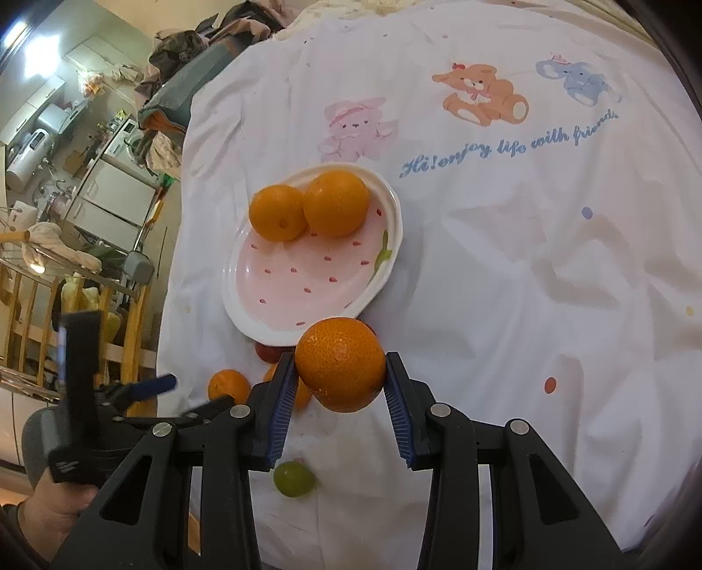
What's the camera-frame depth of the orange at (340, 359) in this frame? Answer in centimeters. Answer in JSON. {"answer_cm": 10.4}
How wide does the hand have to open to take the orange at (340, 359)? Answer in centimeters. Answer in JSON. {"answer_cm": 3.5}
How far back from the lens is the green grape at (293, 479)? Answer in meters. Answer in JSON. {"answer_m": 0.164}
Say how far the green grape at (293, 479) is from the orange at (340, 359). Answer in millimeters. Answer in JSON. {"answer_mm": 133}
